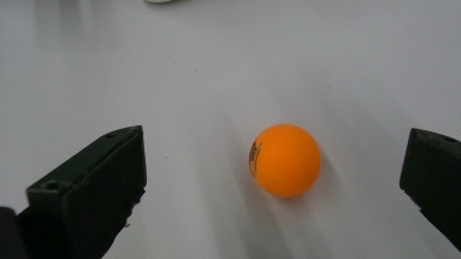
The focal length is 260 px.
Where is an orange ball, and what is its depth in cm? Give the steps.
Location: (284, 163)
Edges: (285, 124), (285, 196)
Size in the image = 196 − 124 = 72 px
Physical size ≈ 3.8 cm
Distance from the camera = focal length × physical size ÷ size in the image = 260 × 3.8 ÷ 72 = 13.7 cm
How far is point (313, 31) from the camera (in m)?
0.22
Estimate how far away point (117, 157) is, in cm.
6.2
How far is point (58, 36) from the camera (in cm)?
24.9
